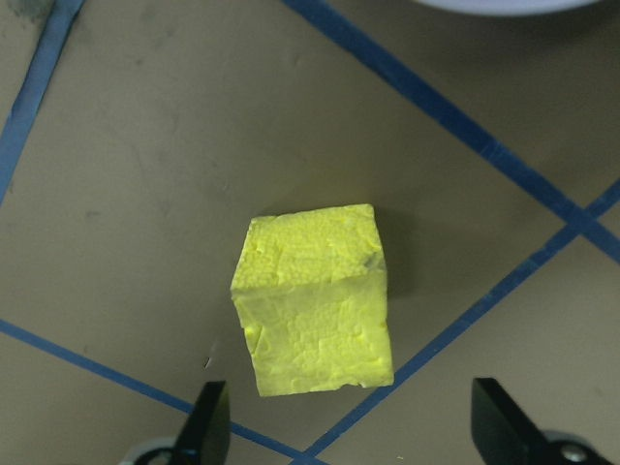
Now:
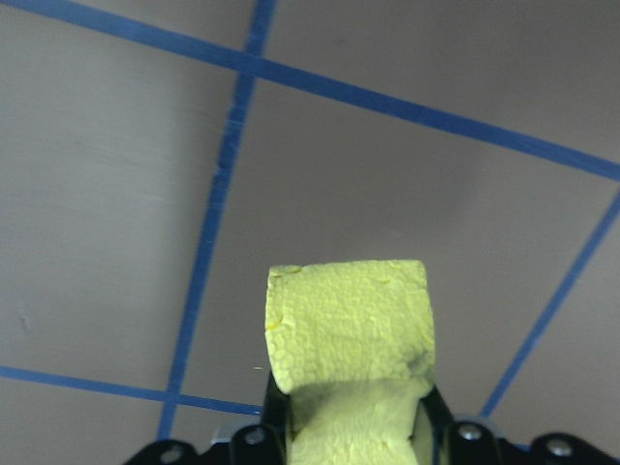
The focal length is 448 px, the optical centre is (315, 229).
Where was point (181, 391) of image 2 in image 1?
[316, 456]
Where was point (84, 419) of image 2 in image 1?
hidden
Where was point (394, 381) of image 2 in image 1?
moved
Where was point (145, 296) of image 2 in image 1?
hidden
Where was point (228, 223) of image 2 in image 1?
[466, 341]
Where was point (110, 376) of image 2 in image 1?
[261, 426]
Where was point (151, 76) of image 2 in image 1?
[494, 202]
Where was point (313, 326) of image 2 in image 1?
moved
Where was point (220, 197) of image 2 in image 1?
[476, 319]
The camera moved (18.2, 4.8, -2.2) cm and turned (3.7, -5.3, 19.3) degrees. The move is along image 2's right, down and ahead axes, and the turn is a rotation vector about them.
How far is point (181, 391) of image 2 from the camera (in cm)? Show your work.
Match in image 1: (316, 456)
Lens distortion: small
With the camera's turn undone = (316, 456) rotated by (-3.7, 5.3, -19.3) degrees = (441, 475)
Parallax in x = 441 - 181 = 260 px
Pixels from centre = 441 - 315 = 126 px
Depth = (focal length * move right - pixels from centre * move ahead) / parallax = (448 * 18.2 - 126 * (-2.2)) / 260 = (8153.6 - (-277.2)) / 260 = 8430.8 / 260 = 32.4 cm
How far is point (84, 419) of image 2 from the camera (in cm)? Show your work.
Match in image 1: hidden, so can't triangulate
Depth by eye ~ 32.8 cm
